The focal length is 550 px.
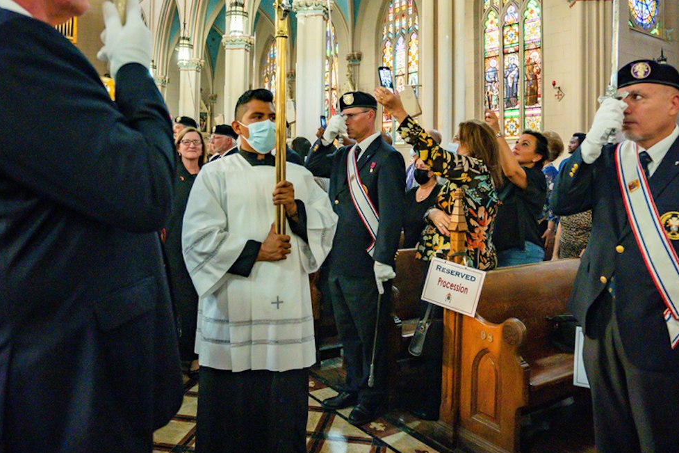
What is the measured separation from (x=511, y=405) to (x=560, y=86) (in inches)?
366

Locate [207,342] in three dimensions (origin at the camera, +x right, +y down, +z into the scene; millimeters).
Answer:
(-536, 461, 2281)

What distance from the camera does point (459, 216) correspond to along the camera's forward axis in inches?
118

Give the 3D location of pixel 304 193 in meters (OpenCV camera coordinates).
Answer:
(-0.15, -0.14, 2.35)

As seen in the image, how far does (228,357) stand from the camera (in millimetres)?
2260

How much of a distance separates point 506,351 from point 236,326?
1.37 m

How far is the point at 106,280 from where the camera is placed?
972 millimetres

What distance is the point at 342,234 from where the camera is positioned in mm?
3323

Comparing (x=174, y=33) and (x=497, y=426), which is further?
(x=174, y=33)

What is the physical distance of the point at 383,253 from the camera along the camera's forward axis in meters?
3.11

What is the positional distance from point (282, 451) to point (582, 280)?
1.32 meters

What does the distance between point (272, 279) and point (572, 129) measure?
962 centimetres

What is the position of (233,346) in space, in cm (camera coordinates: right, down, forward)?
(-42, 46, 222)

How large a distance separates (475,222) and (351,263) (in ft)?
2.46

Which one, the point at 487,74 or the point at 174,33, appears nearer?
the point at 487,74

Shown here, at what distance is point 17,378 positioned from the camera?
0.86 m

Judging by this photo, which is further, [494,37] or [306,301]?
[494,37]

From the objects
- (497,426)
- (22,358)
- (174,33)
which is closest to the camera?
(22,358)

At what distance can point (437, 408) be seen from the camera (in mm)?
3397

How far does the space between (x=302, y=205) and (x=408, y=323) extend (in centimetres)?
212

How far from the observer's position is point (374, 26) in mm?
15361

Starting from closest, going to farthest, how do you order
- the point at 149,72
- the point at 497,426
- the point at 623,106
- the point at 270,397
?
the point at 149,72 < the point at 623,106 < the point at 270,397 < the point at 497,426

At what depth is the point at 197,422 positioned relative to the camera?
7.74 ft
